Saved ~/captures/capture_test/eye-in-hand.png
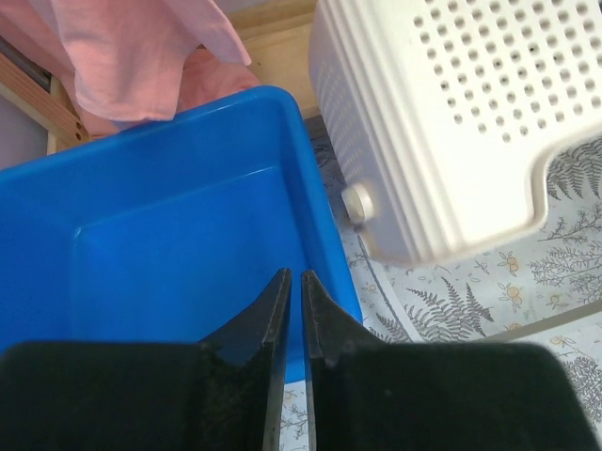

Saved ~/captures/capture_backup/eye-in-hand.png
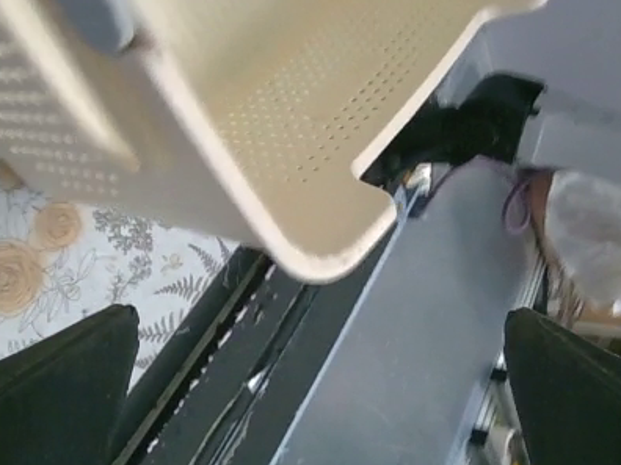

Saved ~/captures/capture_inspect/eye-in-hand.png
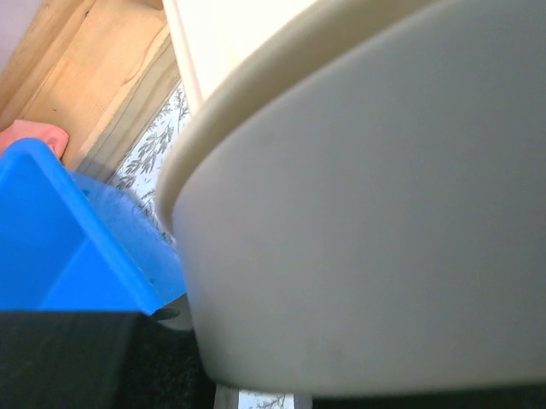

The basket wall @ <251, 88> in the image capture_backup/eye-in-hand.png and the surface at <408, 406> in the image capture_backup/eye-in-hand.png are 0.452 m apart.
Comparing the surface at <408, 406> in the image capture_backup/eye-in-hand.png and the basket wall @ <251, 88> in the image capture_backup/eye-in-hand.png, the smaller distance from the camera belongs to the basket wall @ <251, 88> in the image capture_backup/eye-in-hand.png.
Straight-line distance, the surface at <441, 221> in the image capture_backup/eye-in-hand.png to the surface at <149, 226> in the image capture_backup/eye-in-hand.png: 0.450 m.
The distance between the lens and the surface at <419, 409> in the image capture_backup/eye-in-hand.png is 0.735 m.
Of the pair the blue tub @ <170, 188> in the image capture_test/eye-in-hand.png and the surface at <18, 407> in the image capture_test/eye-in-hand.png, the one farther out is the blue tub @ <170, 188> in the image capture_test/eye-in-hand.png.
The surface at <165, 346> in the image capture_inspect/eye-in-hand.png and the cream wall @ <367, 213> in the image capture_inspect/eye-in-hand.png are 0.038 m apart.
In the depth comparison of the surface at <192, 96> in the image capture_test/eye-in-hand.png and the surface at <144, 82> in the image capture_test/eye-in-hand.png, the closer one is the surface at <144, 82> in the image capture_test/eye-in-hand.png.
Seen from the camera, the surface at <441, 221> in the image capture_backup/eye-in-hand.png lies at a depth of 0.765 m.
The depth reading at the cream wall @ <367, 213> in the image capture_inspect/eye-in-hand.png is 0.049 m.
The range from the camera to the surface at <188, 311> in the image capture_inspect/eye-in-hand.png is 0.077 m.
